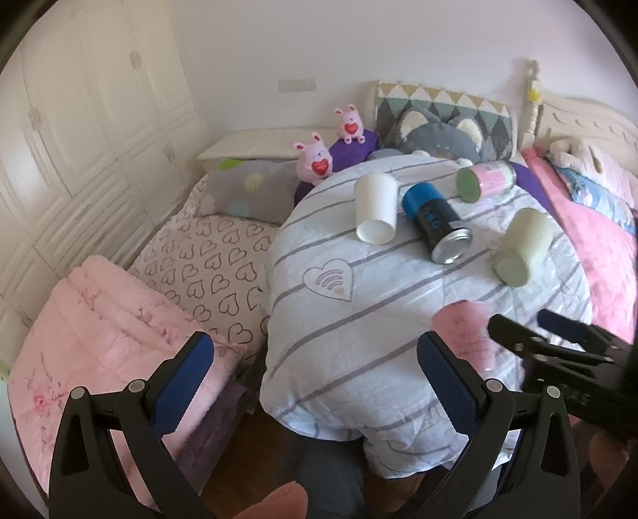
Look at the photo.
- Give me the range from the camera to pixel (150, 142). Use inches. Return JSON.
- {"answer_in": 50.6}
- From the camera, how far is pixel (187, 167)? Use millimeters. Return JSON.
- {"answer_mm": 1663}
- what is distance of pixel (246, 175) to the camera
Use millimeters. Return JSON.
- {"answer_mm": 1103}
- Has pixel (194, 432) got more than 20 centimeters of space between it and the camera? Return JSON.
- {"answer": true}
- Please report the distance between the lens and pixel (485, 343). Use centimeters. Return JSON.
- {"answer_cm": 17.0}
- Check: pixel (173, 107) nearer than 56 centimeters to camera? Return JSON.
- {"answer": false}
